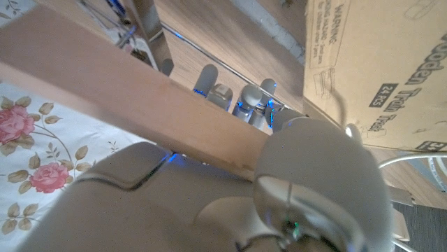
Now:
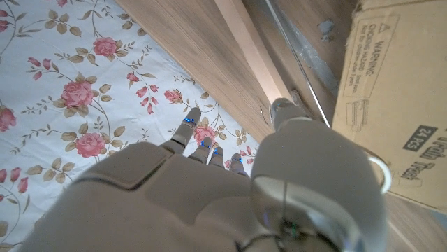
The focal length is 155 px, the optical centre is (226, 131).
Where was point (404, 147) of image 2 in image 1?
[370, 105]
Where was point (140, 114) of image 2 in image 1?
[101, 127]
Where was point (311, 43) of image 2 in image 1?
[269, 11]
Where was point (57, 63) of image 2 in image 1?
out of view
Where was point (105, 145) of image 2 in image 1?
[70, 173]
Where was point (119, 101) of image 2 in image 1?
[70, 118]
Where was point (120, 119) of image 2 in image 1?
[78, 139]
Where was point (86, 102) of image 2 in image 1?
[28, 130]
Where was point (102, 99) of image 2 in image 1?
[47, 121]
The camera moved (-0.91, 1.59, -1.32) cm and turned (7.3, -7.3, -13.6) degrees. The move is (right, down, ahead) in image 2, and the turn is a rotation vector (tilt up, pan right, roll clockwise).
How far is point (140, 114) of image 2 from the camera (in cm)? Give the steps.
Match in image 1: (101, 127)
Lens distortion: small
Corrected for the turn = (101, 127) rotated by (-7.3, 7.3, 13.6) degrees = (133, 122)
Parallax in y = 122 − 114 = 8 px, too small to triangulate
Estimated depth ≈ 36.6 cm
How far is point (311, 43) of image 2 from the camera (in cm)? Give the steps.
Match in image 1: (269, 11)
Lens distortion: small, but non-square pixels can throw off triangulation
Estimated depth ≈ 18.0 cm
